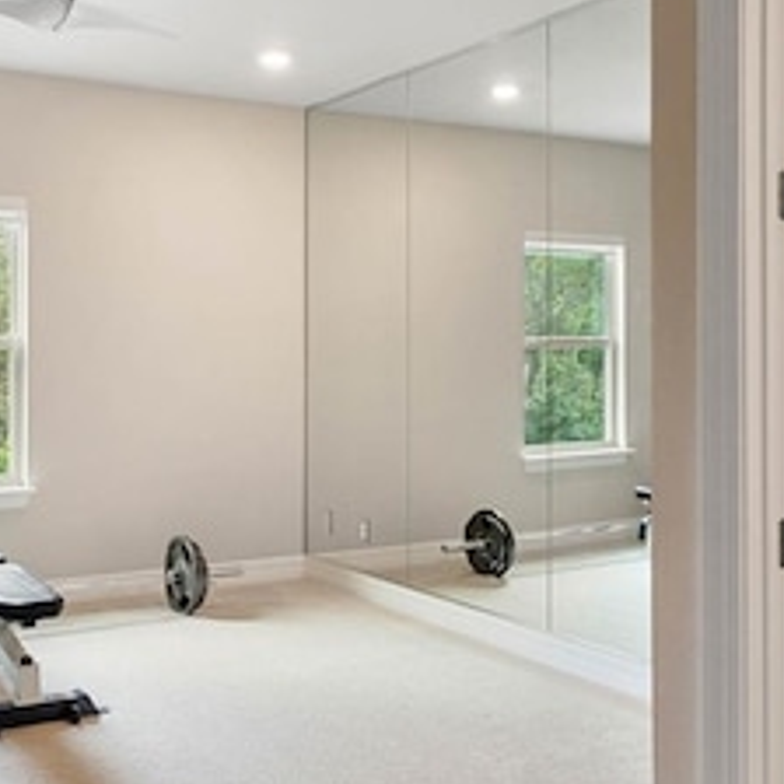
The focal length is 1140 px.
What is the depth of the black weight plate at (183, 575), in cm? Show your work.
Edge pixels: (186, 534), (186, 615)
Physical size ≈ 39.1 cm
Size in the image = 615 - 534 = 81 px
Depth = focal length * physical size / size in the image = 1140 * 39.1 / 81 = 550.3 cm
